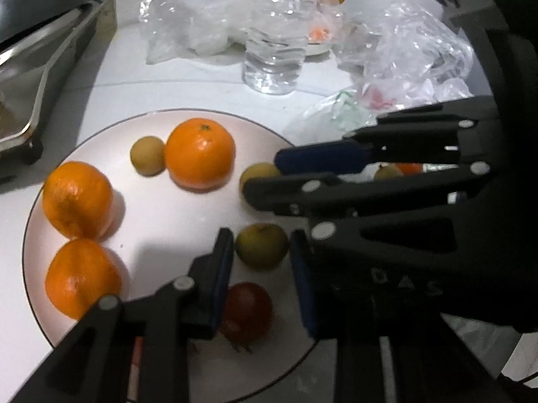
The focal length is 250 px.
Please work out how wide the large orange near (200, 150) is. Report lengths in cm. 4.1
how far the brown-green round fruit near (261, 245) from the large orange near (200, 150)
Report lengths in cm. 6.0
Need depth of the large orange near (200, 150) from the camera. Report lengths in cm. 13.4
